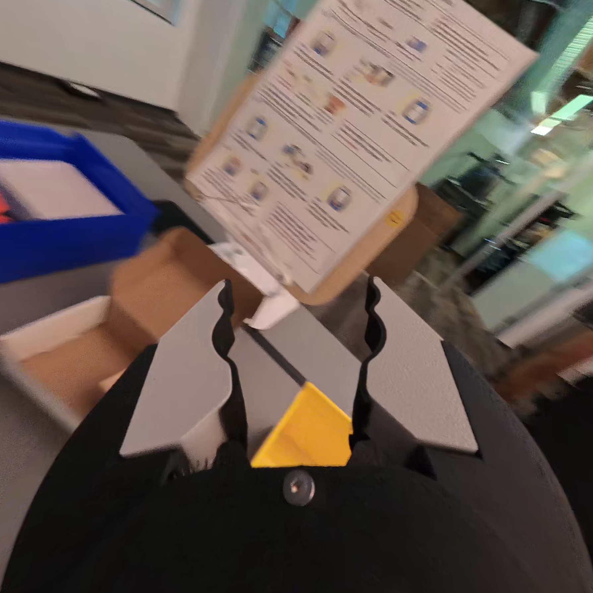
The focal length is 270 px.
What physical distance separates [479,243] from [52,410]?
509.8 cm

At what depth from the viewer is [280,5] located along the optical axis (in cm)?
325.2

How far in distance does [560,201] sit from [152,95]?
510.9cm

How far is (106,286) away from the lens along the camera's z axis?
410mm

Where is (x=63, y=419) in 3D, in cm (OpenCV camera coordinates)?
(-22.9, 12.2, 26.7)

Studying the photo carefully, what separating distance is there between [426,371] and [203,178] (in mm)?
472

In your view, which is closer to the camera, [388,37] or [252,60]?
[388,37]

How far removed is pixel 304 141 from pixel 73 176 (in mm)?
380

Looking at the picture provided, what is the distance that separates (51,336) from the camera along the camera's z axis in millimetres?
307

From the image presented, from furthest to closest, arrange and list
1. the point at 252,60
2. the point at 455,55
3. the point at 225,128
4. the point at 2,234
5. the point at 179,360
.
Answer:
the point at 252,60
the point at 225,128
the point at 455,55
the point at 2,234
the point at 179,360

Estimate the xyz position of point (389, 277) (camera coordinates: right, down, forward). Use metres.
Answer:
(0.961, -0.191, 2.719)

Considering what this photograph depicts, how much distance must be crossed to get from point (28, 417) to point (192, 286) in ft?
0.698

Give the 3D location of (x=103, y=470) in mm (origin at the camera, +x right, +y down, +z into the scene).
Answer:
(-41, 37, 57)

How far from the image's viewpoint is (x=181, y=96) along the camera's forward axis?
3047 millimetres

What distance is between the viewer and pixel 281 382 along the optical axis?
45.0cm

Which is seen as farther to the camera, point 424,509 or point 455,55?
point 455,55

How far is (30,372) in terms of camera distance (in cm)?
29.5

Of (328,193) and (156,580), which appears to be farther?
(328,193)

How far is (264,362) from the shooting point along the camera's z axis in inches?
18.23

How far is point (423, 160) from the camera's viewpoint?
0.360 m

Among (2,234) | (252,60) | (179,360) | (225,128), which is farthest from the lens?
(252,60)

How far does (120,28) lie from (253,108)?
120.56 inches

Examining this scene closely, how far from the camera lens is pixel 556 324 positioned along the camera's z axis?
134.24 inches
